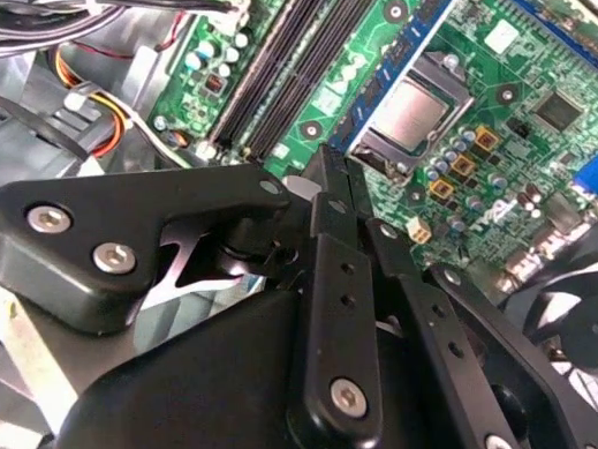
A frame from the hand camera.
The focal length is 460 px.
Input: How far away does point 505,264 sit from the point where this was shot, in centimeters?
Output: Point 505,264 sits about 29.8 centimeters away.
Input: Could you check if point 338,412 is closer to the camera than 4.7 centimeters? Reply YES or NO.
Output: NO
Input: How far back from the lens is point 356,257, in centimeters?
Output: Roughly 10.1 centimeters from the viewpoint.
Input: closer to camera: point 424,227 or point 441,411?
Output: Should be point 441,411.
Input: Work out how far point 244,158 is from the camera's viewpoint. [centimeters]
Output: Estimated at 25.7 centimeters.
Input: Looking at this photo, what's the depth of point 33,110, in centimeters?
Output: Approximately 22.0 centimeters.
